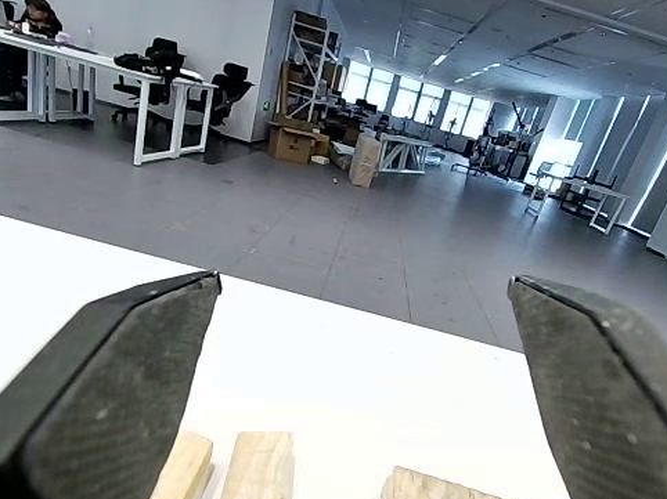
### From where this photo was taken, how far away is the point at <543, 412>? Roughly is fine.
About 3 inches from the camera.

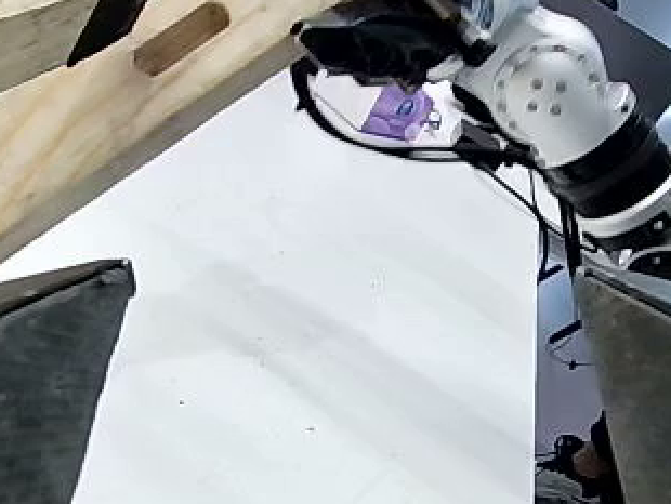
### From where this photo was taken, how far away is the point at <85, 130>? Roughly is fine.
About 8 inches from the camera.

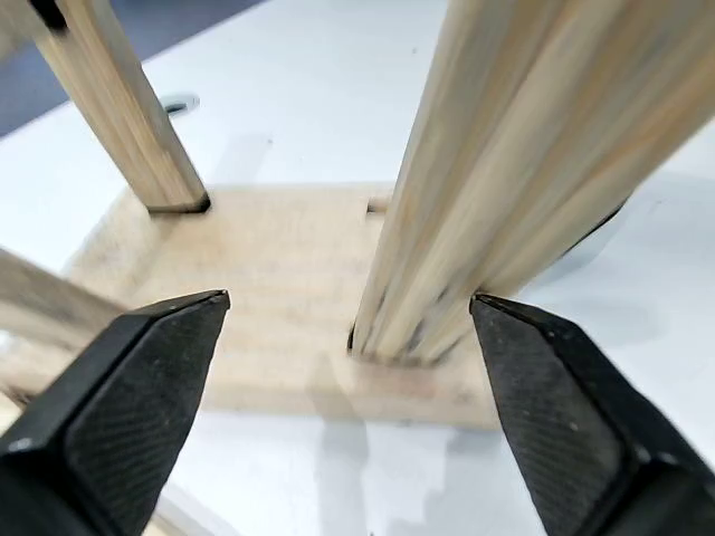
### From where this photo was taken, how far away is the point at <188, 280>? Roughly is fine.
About 8 inches from the camera.

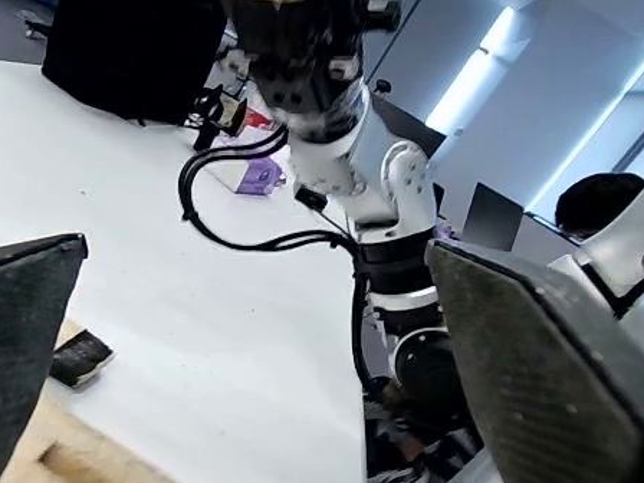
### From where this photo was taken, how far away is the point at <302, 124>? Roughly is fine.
About 10 inches from the camera.

